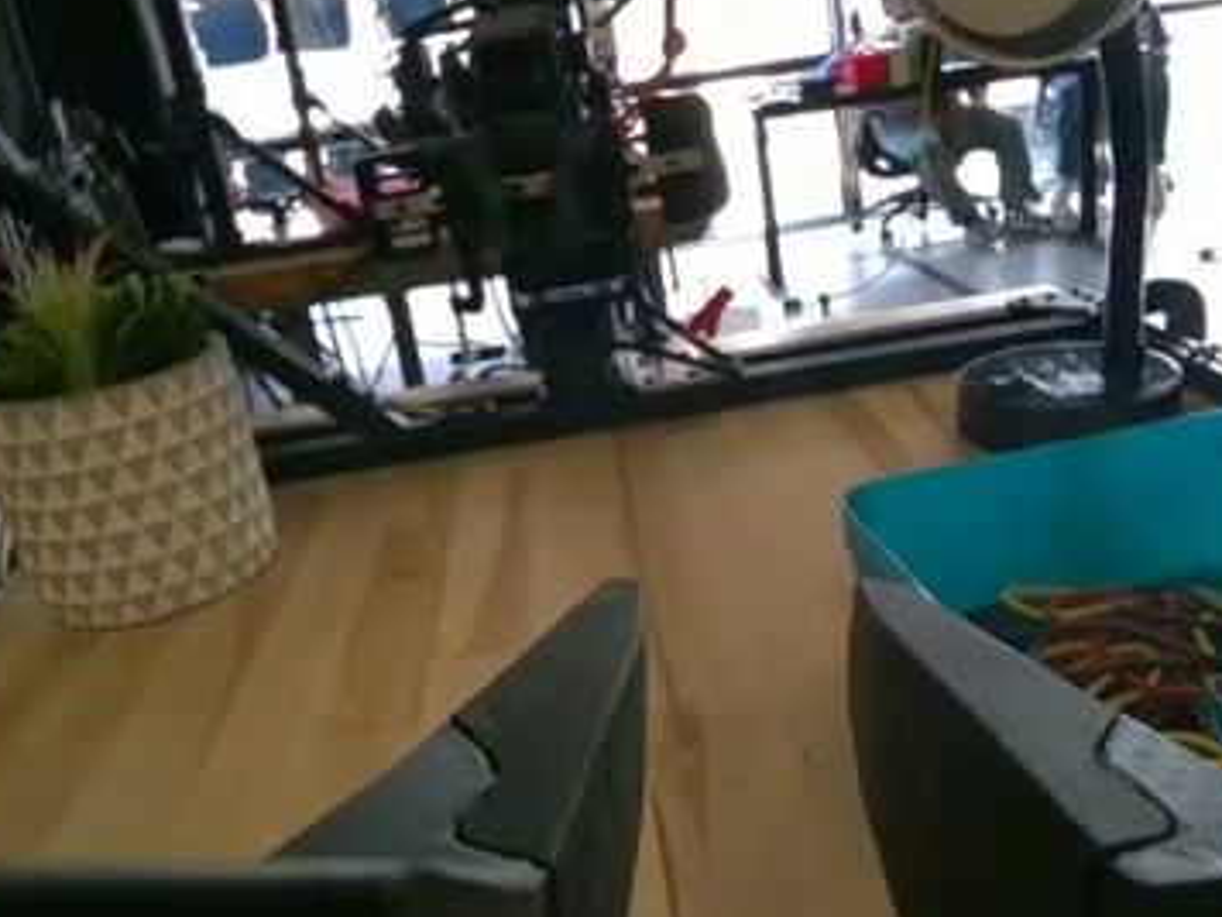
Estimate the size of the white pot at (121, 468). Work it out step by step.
Real size ≈ 11.9 cm
Opposite edges: (102, 394), (158, 617)
Size in the image = sqrt((158 - 102)^2 + (617 - 394)^2) = 230 px
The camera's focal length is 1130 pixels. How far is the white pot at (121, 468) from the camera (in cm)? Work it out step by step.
Distance = focal length * real size / size in the image = 1130 * 11.9 / 230 = 58.5 cm
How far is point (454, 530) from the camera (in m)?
0.635
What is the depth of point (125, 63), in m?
3.426
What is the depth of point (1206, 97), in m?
4.503
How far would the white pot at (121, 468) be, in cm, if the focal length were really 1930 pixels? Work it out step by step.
Distance = focal length * real size / size in the image = 1930 * 11.9 / 230 = 99.9 cm
